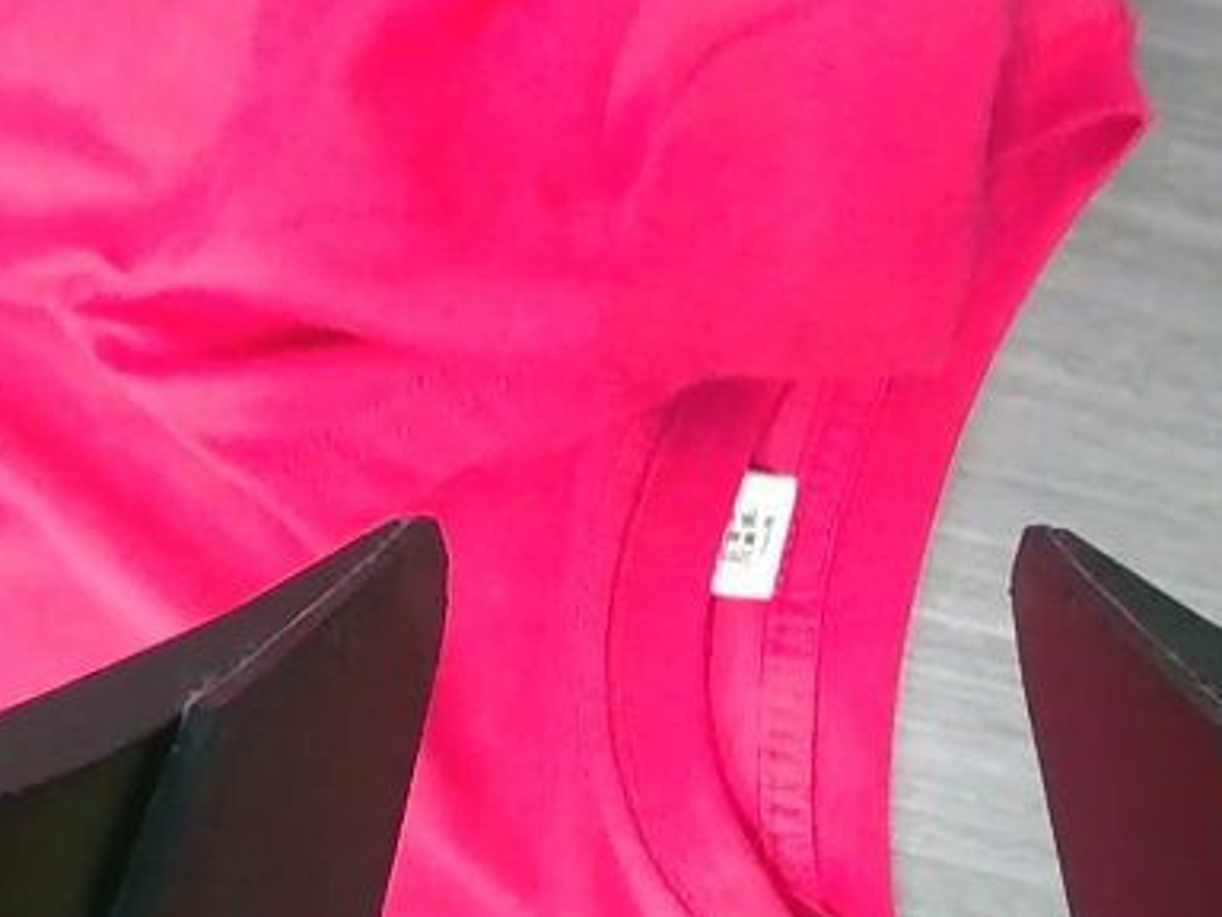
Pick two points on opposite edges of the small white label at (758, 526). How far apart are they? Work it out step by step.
Real size ≈ 2.5 cm
Edges: (741, 596), (771, 475)
Apparent size = √((771 − 741)² + (596 − 475)²) = 125 px
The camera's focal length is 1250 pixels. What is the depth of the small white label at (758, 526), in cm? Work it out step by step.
Distance from the camera = focal length × real size / apparent size = 1250 × 2.5 / 125 = 25.0 cm
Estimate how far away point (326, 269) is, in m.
0.242
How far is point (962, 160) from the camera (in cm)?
22.4
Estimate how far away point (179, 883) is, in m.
0.081
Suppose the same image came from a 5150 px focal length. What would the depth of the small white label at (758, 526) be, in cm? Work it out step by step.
Distance from the camera = focal length × real size / apparent size = 5150 × 2.5 / 125 = 103.0 cm
